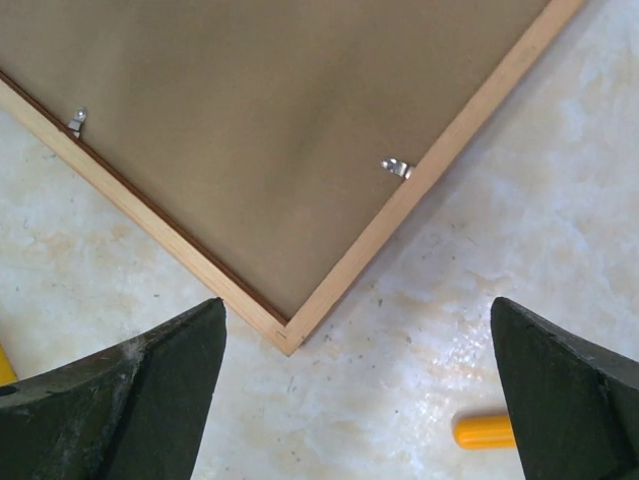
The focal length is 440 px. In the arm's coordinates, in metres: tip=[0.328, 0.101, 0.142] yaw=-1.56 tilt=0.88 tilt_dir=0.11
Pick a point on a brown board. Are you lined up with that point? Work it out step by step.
Brown board: pixel (251, 99)
Spot straight below the gripper: (384, 280)
Error right in the image ≈ -0.085 m
Error up in the image ≈ 0.114 m
Image right, in the arm's axes = (cos(yaw), sin(yaw)) = (cos(-1.56), sin(-1.56)) = (0.011, -1.000)
Image up, in the arm's axes = (-sin(yaw), cos(yaw)) = (1.000, 0.011)
Move = error right * image right + error up * image up = -0.085 * (0.011, -1.000) + 0.114 * (1.000, 0.011) = (0.113, 0.086) m
Goal = tip + move = (0.328, 0.101) + (0.113, 0.086) = (0.441, 0.187) m
Length of the move = sqrt(0.113^2 + 0.086^2) = 0.142 m
Lined up (within 0.02 m)? 0.142 >= 0.02, so no
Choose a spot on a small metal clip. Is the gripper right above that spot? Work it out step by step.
Small metal clip: pixel (397, 167)
Spot straight below the gripper: (384, 280)
Error right in the image ≈ 0.008 m
Error up in the image ≈ 0.070 m
Image right, in the arm's axes = (cos(yaw), sin(yaw)) = (cos(-1.56), sin(-1.56)) = (0.011, -1.000)
Image up, in the arm's axes = (-sin(yaw), cos(yaw)) = (1.000, 0.011)
Move = error right * image right + error up * image up = 0.008 * (0.011, -1.000) + 0.070 * (1.000, 0.011) = (0.070, -0.007) m
Goal = tip + move = (0.328, 0.101) + (0.070, -0.007) = (0.398, 0.094) m
Length of the move = sqrt(0.070^2 + (-0.007)^2) = 0.070 m
Lined up (within 0.02 m)? 0.070 >= 0.02, so no
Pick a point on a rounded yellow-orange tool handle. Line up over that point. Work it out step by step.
Rounded yellow-orange tool handle: pixel (482, 432)
Spot straight below the gripper: (384, 280)
Error right in the image ≈ 0.060 m
Error up in the image ≈ -0.090 m
Image right, in the arm's axes = (cos(yaw), sin(yaw)) = (cos(-1.56), sin(-1.56)) = (0.011, -1.000)
Image up, in the arm's axes = (-sin(yaw), cos(yaw)) = (1.000, 0.011)
Move = error right * image right + error up * image up = 0.060 * (0.011, -1.000) + (-0.090) * (1.000, 0.011) = (-0.089, -0.061) m
Goal = tip + move = (0.328, 0.101) + (-0.089, -0.061) = (0.239, 0.040) m
Length of the move = sqrt((-0.089)^2 + (-0.061)^2) = 0.108 m
Lined up already (within 0.02 m)? 0.108 >= 0.02, so no
